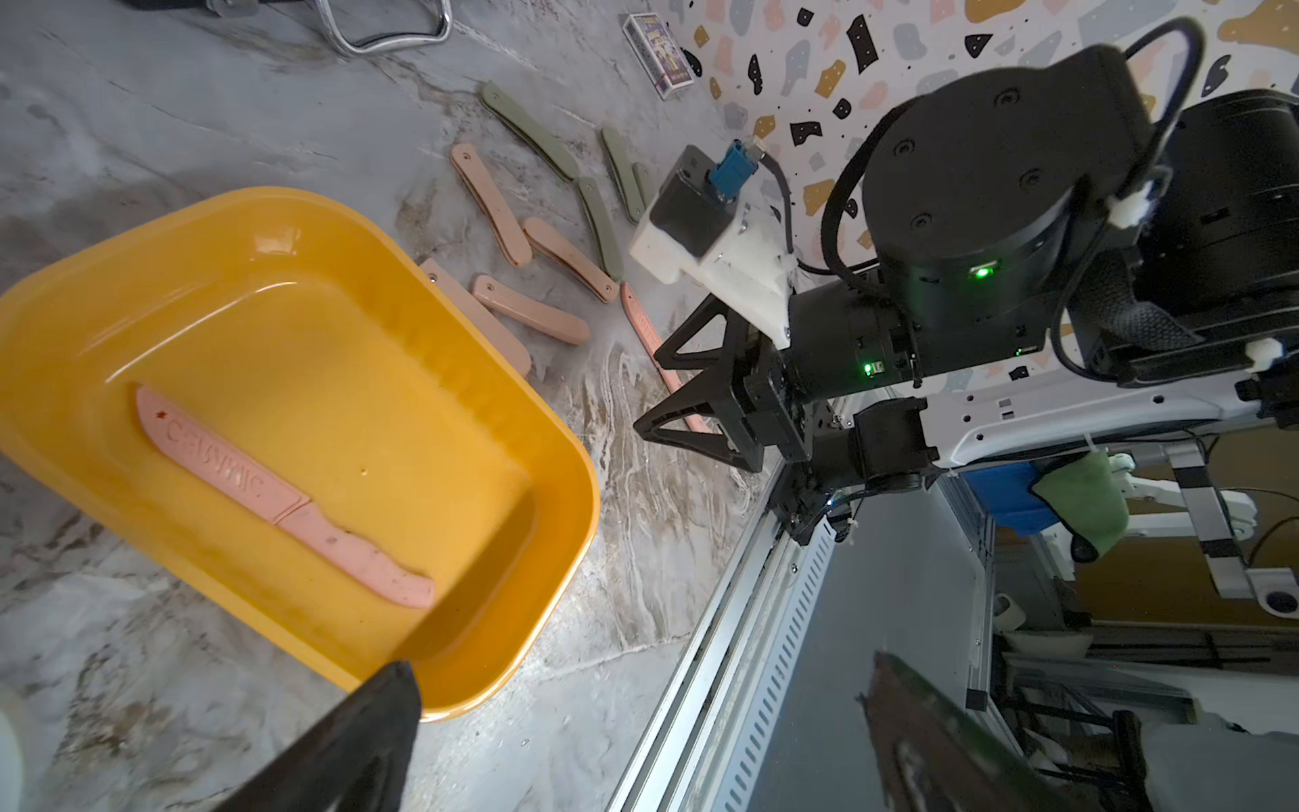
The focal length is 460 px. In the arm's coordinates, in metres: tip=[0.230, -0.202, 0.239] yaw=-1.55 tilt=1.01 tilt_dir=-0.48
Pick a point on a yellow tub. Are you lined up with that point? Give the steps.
Yellow tub: at (259, 306)
Going straight down, the gripper lands at: (402, 637)
Offset right in the picture ≈ -0.104 m
Offset up in the picture ≈ 0.161 m
Picture right, in the arm's axes = (cos(yaw), sin(yaw)) = (cos(-1.55), sin(-1.55)) = (0.021, -1.000)
Picture up, in the arm's axes = (-sin(yaw), cos(yaw)) = (1.000, 0.021)
Move = offset right * picture right + offset up * picture up = -0.104 * (0.021, -1.000) + 0.161 * (1.000, 0.021) = (0.159, 0.107) m
New position = tip + move = (0.230, -0.202) + (0.159, 0.107) = (0.389, -0.095) m
Distance to move = sqrt(0.159^2 + 0.107^2) = 0.192 m
Lined up (within 0.02 m)? 0.192 >= 0.02, so no
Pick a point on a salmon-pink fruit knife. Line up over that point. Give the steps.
Salmon-pink fruit knife: at (183, 438)
Going straight down, the gripper lands at: (402, 637)
Offset right in the picture ≈ -0.114 m
Offset up in the picture ≈ 0.086 m
Picture right, in the arm's axes = (cos(yaw), sin(yaw)) = (cos(-1.55), sin(-1.55)) = (0.021, -1.000)
Picture up, in the arm's axes = (-sin(yaw), cos(yaw)) = (1.000, 0.021)
Move = offset right * picture right + offset up * picture up = -0.114 * (0.021, -1.000) + 0.086 * (1.000, 0.021) = (0.084, 0.116) m
New position = tip + move = (0.230, -0.202) + (0.084, 0.116) = (0.314, -0.086) m
Distance to move = sqrt(0.084^2 + 0.116^2) = 0.143 m
Lined up before the move (within 0.02 m)? 0.143 >= 0.02, so no
